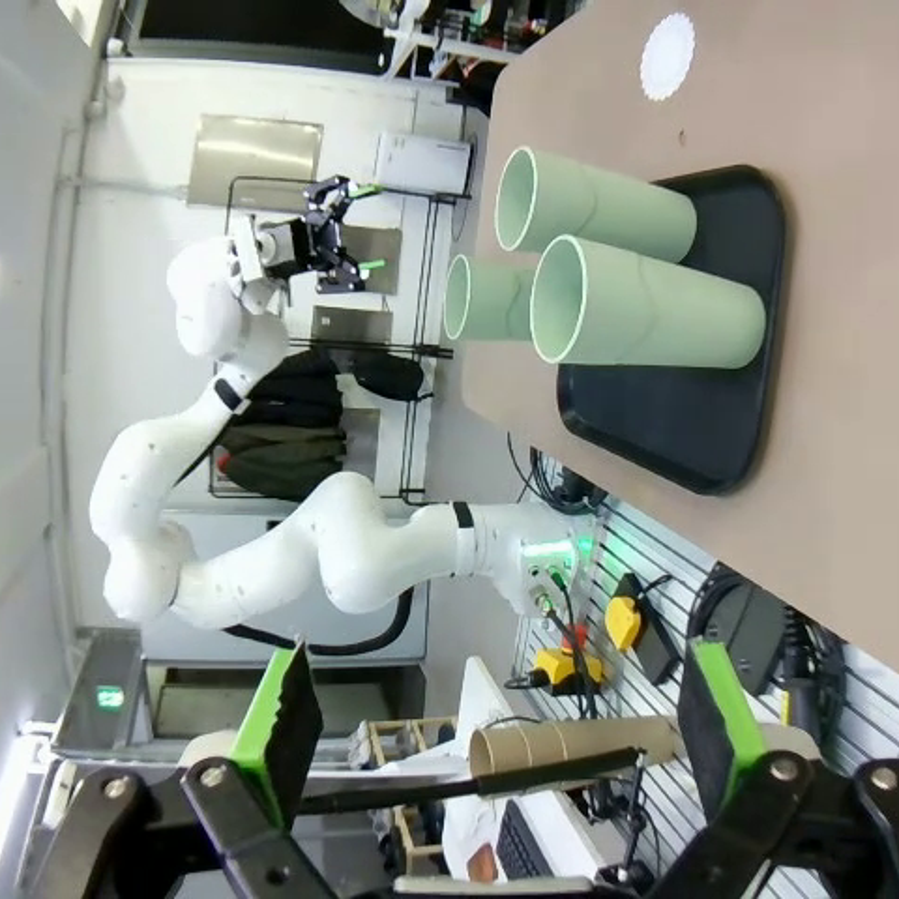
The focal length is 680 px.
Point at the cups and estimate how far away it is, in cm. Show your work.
Pixel: (656, 319)
Opposite edges: (643, 366), (650, 257)
Apparent size = √((650 - 643)² + (366 - 257)²) = 109 px
Physical size ≈ 7.5 cm
Distance from the camera = focal length × physical size / apparent size = 680 × 7.5 / 109 = 46.8 cm
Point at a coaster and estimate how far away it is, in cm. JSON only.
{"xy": [669, 57], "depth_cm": 56.6}
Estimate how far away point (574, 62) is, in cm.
76.4
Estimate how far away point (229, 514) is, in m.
4.15
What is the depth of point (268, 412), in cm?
395.9
